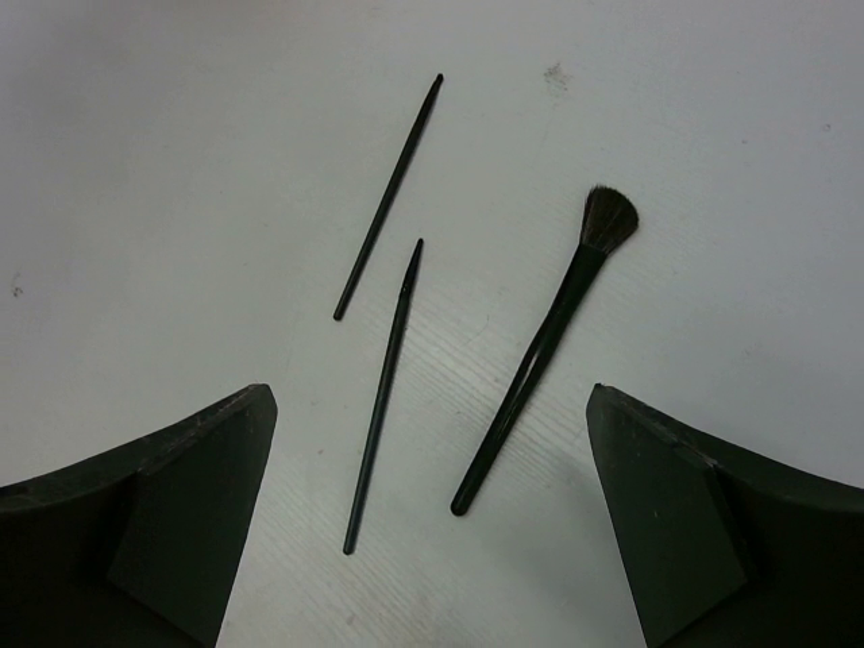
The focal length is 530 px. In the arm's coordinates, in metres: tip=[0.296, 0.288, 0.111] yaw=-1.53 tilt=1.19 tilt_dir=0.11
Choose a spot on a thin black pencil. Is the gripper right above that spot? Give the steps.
Thin black pencil: at (427, 107)
Going straight down, the gripper lands at: (471, 440)
Gap right in the image ≈ -0.020 m
Gap up in the image ≈ 0.191 m
Image right, in the arm's axes = (cos(yaw), sin(yaw)) = (cos(-1.53), sin(-1.53)) = (0.041, -0.999)
Image up, in the arm's axes = (-sin(yaw), cos(yaw)) = (0.999, 0.041)
Move = gap right * image right + gap up * image up = -0.020 * (0.041, -0.999) + 0.191 * (0.999, 0.041) = (0.190, 0.028) m
Target = tip + move = (0.296, 0.288) + (0.190, 0.028) = (0.486, 0.316) m
Length of the move = sqrt(0.190^2 + 0.028^2) = 0.192 m
Lined up (within 0.02 m)? 0.192 >= 0.02, so no
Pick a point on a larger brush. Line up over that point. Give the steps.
Larger brush: at (610, 219)
Going straight down, the gripper lands at: (471, 440)
Gap right in the image ≈ 0.072 m
Gap up in the image ≈ 0.104 m
Image right, in the arm's axes = (cos(yaw), sin(yaw)) = (cos(-1.53), sin(-1.53)) = (0.041, -0.999)
Image up, in the arm's axes = (-sin(yaw), cos(yaw)) = (0.999, 0.041)
Move = gap right * image right + gap up * image up = 0.072 * (0.041, -0.999) + 0.104 * (0.999, 0.041) = (0.107, -0.068) m
Target = tip + move = (0.296, 0.288) + (0.107, -0.068) = (0.403, 0.220) m
Length of the move = sqrt(0.107^2 + (-0.068)^2) = 0.127 m
Lined up before moving (within 0.02 m)? 0.127 >= 0.02, so no
